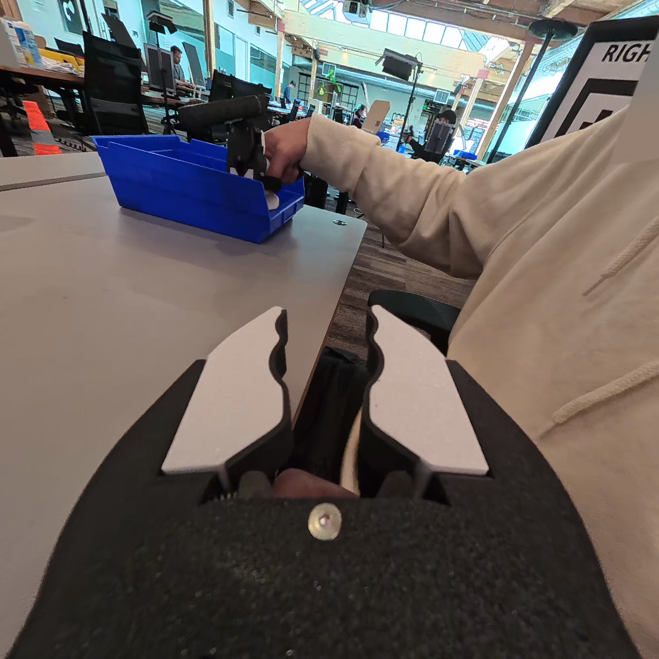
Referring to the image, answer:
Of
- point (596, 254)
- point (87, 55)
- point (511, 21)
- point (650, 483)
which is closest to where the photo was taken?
point (650, 483)

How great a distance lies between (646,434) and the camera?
167mm

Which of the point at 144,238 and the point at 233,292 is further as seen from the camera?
the point at 144,238

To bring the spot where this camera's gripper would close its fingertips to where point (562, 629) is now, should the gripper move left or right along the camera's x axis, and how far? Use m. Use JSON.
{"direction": "right", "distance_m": 0.033}

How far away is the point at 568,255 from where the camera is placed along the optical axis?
0.834ft

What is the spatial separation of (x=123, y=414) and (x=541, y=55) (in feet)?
13.45

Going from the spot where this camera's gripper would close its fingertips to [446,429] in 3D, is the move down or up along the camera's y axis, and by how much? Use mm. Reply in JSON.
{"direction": "down", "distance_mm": 35}

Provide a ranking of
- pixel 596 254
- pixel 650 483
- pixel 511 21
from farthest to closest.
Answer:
pixel 511 21 → pixel 596 254 → pixel 650 483

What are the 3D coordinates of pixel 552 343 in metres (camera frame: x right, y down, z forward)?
(0.193, 0.012, 0.239)

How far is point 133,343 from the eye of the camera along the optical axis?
25.6 cm

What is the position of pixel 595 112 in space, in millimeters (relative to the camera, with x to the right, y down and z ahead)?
(458, -374, 476)

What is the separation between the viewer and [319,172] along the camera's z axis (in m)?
0.46

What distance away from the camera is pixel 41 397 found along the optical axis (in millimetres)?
200

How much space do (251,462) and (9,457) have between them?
208 millimetres

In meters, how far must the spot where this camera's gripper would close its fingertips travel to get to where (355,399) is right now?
0.31

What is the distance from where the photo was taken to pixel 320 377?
0.46 m

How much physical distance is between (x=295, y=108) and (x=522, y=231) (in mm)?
6116

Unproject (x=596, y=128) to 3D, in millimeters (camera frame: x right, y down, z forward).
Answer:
(269, -202, 278)

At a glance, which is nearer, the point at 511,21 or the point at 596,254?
the point at 596,254

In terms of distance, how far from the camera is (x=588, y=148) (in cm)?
27.8

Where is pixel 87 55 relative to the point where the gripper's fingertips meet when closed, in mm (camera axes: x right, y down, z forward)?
(-1708, -1925, 1808)

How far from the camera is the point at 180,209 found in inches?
18.29

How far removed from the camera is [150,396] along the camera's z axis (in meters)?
0.22

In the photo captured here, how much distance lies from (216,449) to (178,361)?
214mm

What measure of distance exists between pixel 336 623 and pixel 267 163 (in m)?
0.52

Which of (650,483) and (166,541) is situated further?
(650,483)

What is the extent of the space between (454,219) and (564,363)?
0.26m
